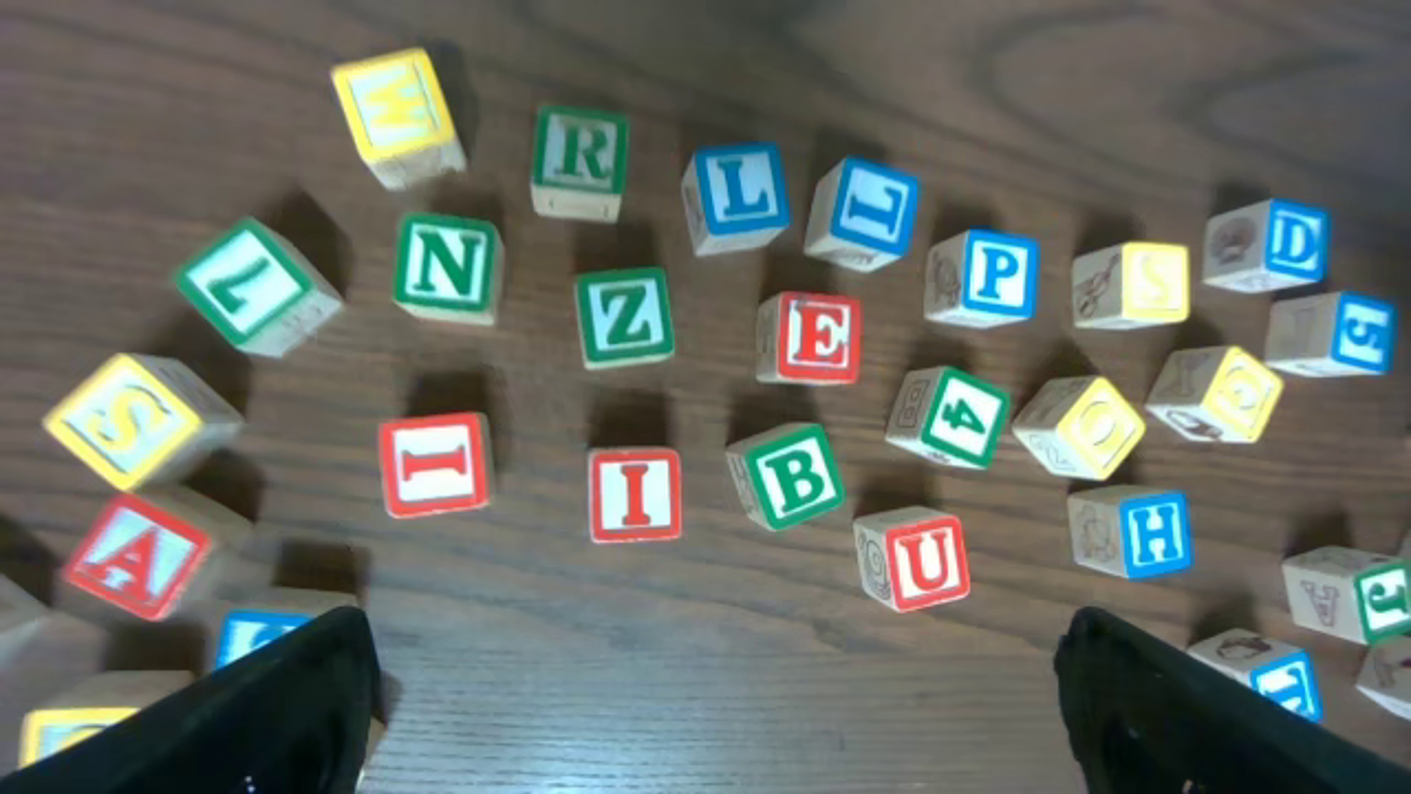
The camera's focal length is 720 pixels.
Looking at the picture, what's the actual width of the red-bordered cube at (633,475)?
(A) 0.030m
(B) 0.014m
A
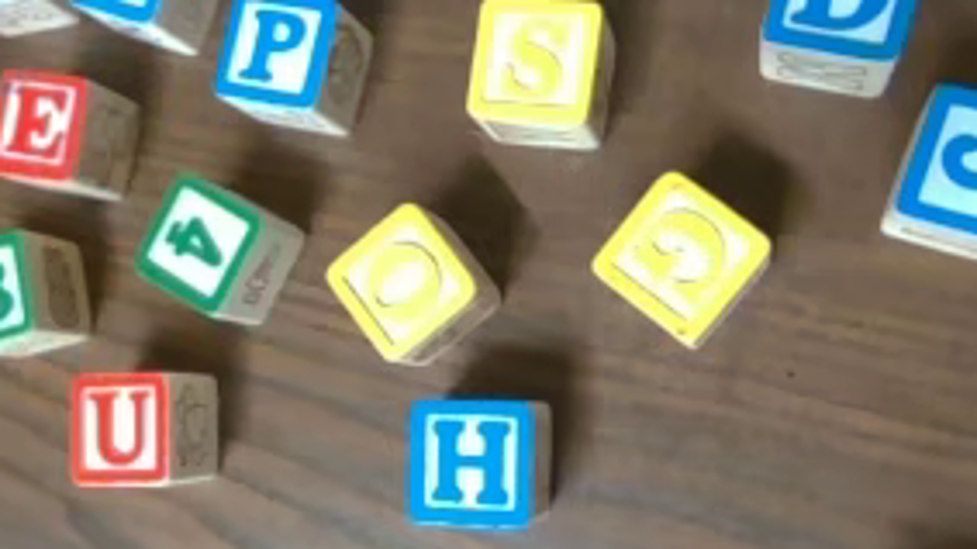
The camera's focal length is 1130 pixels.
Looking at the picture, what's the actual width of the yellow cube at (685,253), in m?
0.031m
